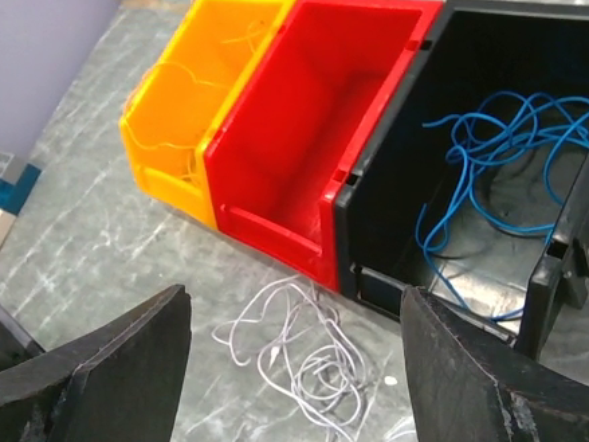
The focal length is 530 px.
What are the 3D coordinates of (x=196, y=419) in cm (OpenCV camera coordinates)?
(-7.0, 14.3, 37.7)

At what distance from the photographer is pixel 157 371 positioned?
0.390 ft

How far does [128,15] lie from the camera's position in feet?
2.326

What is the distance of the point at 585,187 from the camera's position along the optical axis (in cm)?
22.0

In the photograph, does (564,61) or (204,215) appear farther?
(204,215)

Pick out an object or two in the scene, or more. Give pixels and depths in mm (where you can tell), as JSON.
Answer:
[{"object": "red bin", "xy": [317, 114], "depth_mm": 420}, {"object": "black bin", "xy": [545, 27], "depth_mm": 269}, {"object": "white cable", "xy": [310, 363]}, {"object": "yellow bin", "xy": [183, 87], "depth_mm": 468}, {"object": "blue cable", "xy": [502, 160]}]

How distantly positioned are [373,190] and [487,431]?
0.742 feet

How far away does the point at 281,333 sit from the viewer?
14.50 inches

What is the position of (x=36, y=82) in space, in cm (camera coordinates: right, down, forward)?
(-34.5, -18.5, 71.9)

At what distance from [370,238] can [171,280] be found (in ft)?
0.697

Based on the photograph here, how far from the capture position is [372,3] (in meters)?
0.337

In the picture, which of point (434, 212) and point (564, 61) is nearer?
point (564, 61)

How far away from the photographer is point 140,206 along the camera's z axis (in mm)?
520

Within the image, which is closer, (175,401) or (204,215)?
(175,401)

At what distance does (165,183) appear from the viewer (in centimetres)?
43.6

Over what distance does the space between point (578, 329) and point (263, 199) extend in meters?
0.232

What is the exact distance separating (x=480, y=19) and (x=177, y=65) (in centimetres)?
26.4

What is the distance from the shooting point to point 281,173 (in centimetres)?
41.1
